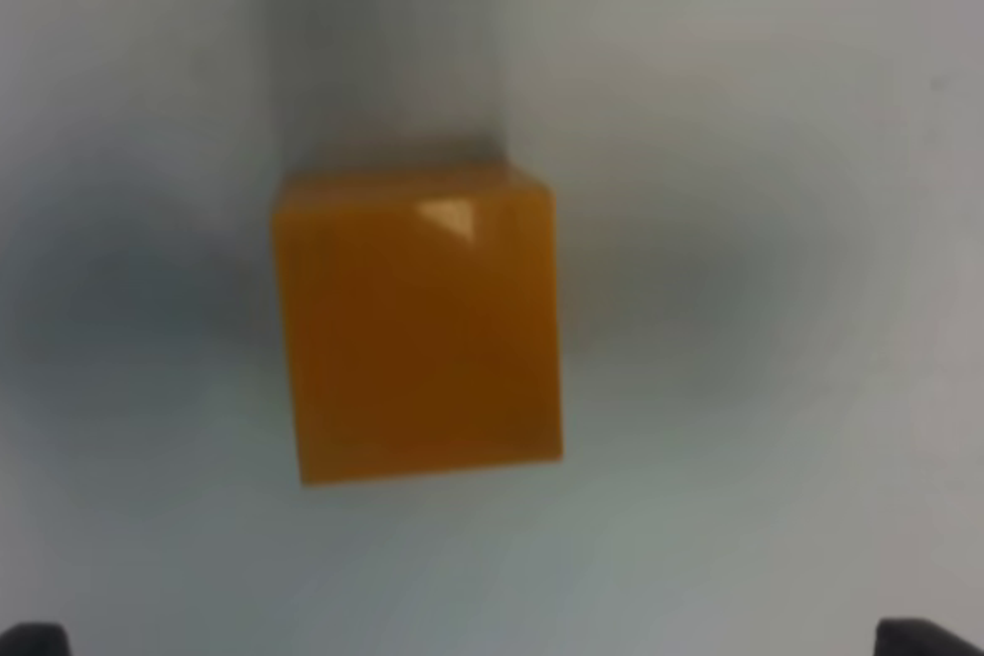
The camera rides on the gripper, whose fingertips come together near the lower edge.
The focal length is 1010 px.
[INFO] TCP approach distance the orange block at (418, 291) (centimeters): 3.8
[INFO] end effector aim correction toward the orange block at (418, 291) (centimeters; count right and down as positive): [-0.9, -3.5]
